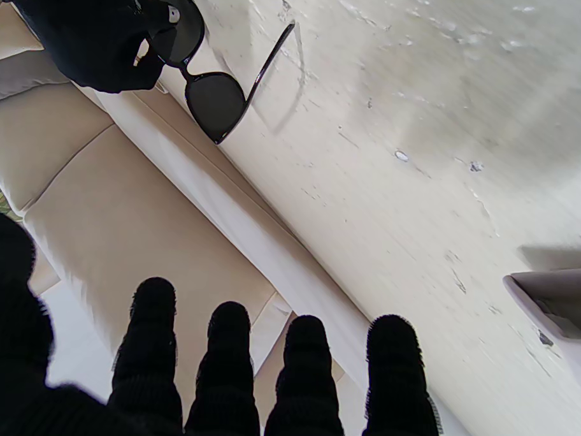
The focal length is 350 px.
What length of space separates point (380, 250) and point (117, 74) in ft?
0.895

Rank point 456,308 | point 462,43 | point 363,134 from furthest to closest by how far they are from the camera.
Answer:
point 456,308
point 363,134
point 462,43

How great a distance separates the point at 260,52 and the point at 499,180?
19.4cm

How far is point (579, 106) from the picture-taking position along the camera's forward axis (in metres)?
0.131

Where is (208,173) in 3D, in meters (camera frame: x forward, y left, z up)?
(0.517, 0.126, 0.068)

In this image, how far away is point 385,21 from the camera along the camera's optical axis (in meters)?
0.169

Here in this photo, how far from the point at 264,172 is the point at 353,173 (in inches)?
7.59

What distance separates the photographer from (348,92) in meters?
0.225

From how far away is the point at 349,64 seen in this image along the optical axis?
208mm

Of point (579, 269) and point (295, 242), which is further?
point (295, 242)

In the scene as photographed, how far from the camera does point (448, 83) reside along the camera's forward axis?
0.542ft

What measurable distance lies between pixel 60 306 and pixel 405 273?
0.427 metres

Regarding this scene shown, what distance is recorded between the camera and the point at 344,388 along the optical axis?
1.424 feet

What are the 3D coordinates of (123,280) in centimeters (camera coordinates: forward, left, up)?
(43.7, 22.4, -8.4)

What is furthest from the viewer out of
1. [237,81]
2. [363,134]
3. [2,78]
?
[2,78]

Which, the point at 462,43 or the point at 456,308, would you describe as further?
the point at 456,308

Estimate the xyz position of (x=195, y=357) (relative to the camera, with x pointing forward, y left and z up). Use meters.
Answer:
(0.409, 0.116, -0.171)

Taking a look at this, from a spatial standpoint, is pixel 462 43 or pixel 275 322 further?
pixel 275 322

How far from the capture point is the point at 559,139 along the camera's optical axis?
0.144m

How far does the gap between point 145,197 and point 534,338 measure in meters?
0.457

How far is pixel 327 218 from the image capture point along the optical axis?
15.35 inches

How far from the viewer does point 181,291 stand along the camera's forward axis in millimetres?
442

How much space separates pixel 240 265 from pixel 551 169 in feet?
1.219
